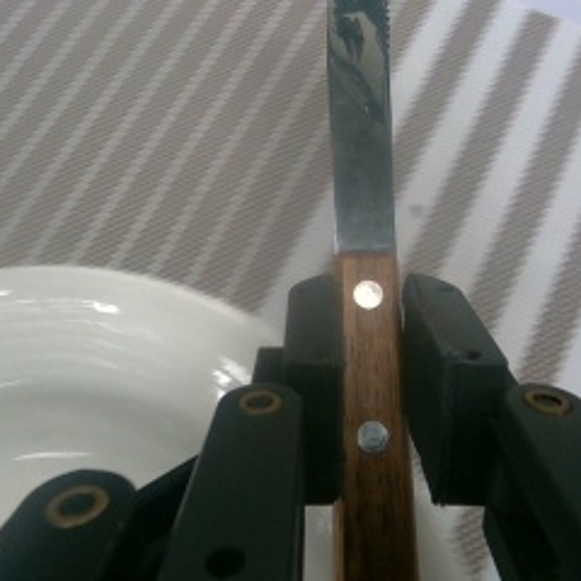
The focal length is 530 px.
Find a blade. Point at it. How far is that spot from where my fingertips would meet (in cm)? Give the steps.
Where the fingertips would meet: at (365, 320), depth ≈ 11.2 cm
Blade: at (352, 144), depth ≈ 10.1 cm
Ahead = object depth − fingertip depth = 10.1 − 11.2 = -1.1 cm
Right of the fingertips ≈ -0.3 cm
Down from the fingertips ≈ -3.4 cm
Total distance = √(ahead² + right² + down²) = √((-1.1)² + (-0.3)² + (-3.4)²) = 3.6 cm
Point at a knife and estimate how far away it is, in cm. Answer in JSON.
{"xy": [376, 538], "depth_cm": 7.9}
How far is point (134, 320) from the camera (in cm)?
13.0
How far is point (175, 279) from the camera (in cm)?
17.2
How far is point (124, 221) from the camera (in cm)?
17.8
